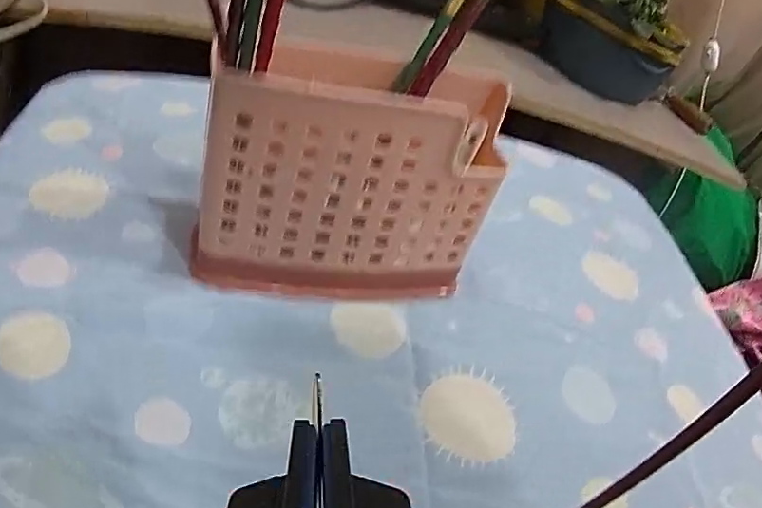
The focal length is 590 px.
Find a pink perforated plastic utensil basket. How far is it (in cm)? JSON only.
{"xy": [336, 188], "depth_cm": 32.7}
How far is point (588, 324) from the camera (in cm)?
42.0
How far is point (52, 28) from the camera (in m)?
0.662
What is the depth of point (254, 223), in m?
0.340
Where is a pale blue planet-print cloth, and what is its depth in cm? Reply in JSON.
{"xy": [57, 406], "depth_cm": 28.0}
